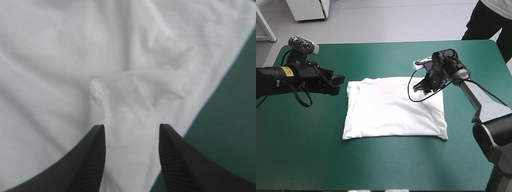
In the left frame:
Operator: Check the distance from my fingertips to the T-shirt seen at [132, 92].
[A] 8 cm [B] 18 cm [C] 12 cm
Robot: [A] 8 cm
